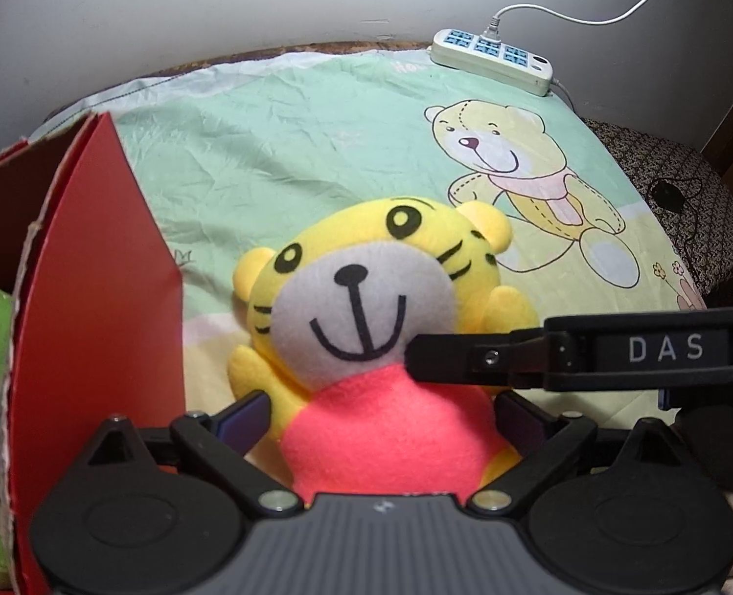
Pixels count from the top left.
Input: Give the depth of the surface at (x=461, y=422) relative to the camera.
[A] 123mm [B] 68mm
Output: A
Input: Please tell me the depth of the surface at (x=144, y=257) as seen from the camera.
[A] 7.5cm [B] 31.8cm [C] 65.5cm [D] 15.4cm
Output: D
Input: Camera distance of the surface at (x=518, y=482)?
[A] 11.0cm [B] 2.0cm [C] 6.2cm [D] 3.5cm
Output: C
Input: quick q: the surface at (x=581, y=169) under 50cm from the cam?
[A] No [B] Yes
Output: B
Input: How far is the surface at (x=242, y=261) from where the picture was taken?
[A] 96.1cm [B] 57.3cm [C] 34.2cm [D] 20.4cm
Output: D
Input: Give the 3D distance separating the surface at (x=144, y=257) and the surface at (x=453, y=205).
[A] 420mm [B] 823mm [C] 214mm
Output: C
